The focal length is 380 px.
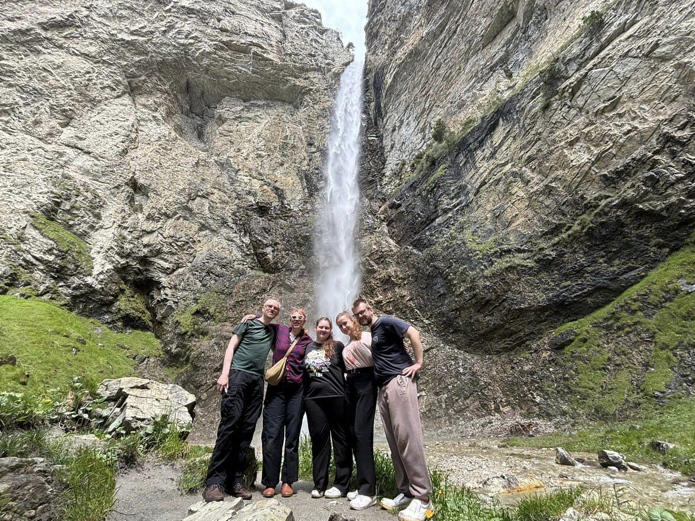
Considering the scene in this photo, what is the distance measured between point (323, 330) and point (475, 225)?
12.0 m

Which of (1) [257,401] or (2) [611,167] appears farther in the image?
(2) [611,167]

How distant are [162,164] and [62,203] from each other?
6100 mm

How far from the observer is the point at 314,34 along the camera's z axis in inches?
1552

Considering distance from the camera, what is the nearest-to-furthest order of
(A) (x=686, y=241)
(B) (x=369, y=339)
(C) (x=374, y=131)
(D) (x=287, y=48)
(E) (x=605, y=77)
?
1. (B) (x=369, y=339)
2. (A) (x=686, y=241)
3. (E) (x=605, y=77)
4. (C) (x=374, y=131)
5. (D) (x=287, y=48)

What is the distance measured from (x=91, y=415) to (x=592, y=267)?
1341 cm

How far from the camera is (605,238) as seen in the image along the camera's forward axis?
11.6 meters

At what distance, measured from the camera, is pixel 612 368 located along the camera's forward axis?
997 cm

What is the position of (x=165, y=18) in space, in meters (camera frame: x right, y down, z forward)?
(-14.20, -18.86, 29.39)

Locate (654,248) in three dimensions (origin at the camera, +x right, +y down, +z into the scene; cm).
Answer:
(880, -35, 1083)

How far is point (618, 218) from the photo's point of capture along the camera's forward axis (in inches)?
444

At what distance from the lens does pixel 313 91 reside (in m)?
32.5

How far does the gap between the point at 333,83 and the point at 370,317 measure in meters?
33.5

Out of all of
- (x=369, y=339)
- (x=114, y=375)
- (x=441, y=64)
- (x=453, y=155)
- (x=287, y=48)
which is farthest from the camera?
(x=287, y=48)

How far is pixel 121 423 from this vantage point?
21.1 feet

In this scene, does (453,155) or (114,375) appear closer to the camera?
(114,375)

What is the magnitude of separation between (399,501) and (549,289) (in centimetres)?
1046

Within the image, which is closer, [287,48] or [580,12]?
[580,12]

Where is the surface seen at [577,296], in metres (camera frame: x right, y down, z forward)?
(7.18, 1.14, 11.78)

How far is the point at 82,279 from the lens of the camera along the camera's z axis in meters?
18.1

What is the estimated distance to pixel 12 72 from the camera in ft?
71.9

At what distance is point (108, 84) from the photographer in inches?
978

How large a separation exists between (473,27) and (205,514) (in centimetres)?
2523
